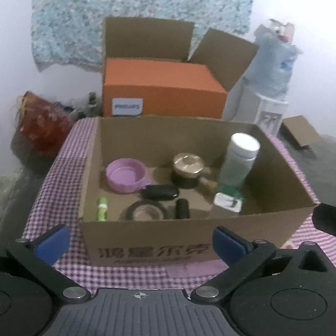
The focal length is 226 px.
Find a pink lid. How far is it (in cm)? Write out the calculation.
Position in the image: (125, 175)
Edge pixels: (107, 182), (147, 169)
Size in the image = √((147 - 107)² + (182 - 169)²) = 42 px
Real size ≈ 7.6 cm
Depth = focal length × real size / size in the image = 226 × 7.6 / 42 = 40.9 cm
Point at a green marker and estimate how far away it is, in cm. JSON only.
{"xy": [102, 207], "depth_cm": 34.6}
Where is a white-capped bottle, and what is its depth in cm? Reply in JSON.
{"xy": [240, 160], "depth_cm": 34.6}
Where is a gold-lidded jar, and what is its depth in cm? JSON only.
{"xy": [187, 164], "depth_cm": 39.2}
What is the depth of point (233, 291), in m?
0.06
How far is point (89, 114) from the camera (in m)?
1.37
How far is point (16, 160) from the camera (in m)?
1.07
